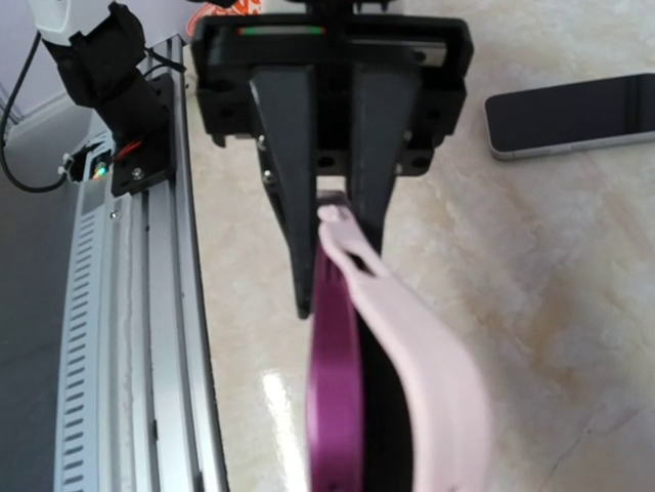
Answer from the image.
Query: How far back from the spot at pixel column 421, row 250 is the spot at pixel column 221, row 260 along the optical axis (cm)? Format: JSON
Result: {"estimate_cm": 5.4}
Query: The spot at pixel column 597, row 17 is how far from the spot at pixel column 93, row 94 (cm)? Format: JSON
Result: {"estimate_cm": 48.4}
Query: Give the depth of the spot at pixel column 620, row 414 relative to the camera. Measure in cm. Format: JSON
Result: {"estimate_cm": 24.4}
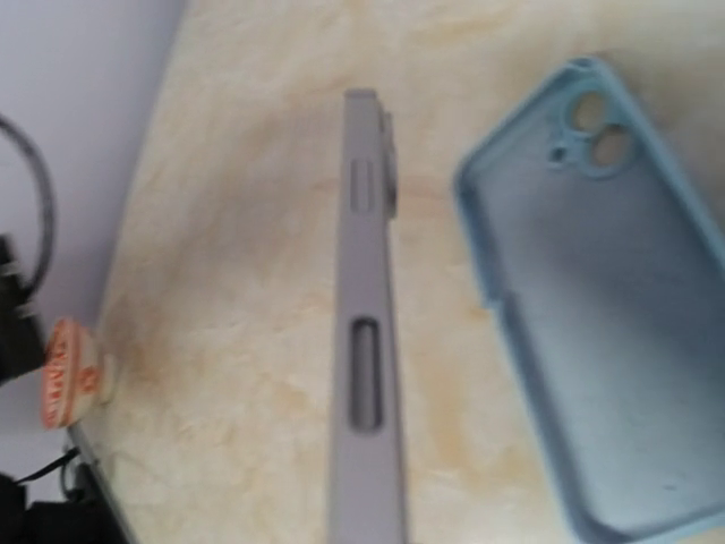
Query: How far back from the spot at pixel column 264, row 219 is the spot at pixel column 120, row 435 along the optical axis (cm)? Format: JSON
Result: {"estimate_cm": 14.5}
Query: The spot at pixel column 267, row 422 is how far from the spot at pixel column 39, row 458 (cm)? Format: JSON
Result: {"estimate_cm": 52.6}
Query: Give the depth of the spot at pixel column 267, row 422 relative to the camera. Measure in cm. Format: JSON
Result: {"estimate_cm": 31.1}
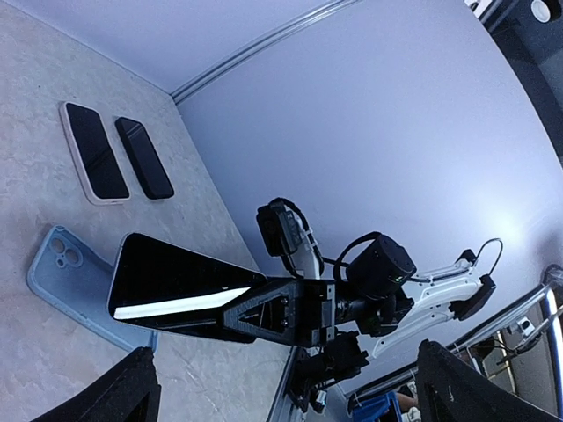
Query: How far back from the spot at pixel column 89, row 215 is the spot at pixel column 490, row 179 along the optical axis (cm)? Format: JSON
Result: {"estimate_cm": 41.6}
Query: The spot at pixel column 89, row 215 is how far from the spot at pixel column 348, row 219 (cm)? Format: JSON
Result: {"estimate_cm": 62.1}
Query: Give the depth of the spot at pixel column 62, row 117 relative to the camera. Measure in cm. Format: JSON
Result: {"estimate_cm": 31.0}
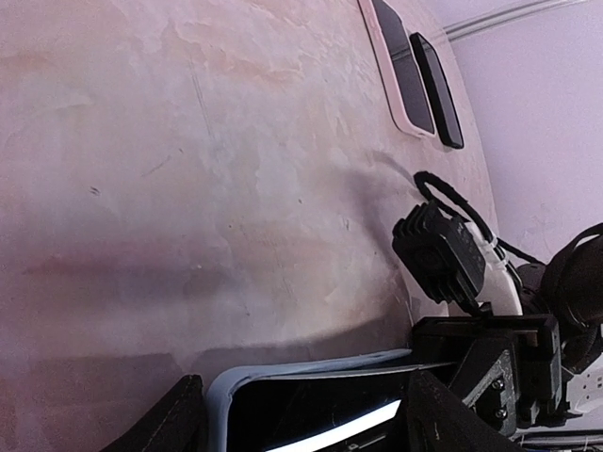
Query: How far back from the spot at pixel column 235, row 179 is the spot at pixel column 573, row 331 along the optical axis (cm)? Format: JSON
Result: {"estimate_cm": 5.1}
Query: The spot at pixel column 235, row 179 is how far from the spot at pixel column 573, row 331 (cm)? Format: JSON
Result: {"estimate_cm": 24.6}
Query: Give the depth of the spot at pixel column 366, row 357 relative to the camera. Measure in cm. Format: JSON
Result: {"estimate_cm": 16.9}
